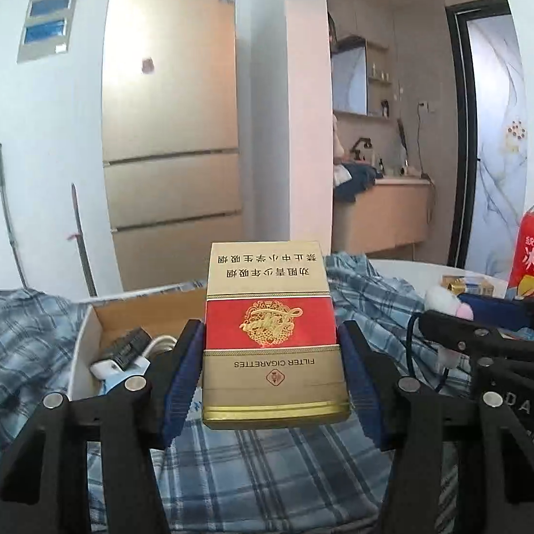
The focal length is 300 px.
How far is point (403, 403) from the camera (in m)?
0.068
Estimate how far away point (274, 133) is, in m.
1.377
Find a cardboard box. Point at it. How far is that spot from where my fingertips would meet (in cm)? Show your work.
Where the fingertips would meet: at (271, 326), depth ~ 13.1 cm
Cardboard box: at (271, 358), depth ~ 10.9 cm
Ahead = object depth - fingertip depth = 10.9 - 13.1 = -2.2 cm
Right of the fingertips ~ 0.0 cm
Down from the fingertips ~ 0.7 cm
Straight-line distance = sqrt(ahead**2 + right**2 + down**2) = sqrt((-2.2)**2 + 0.0**2 + 0.7**2) = 2.3 cm
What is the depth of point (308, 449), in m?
0.193
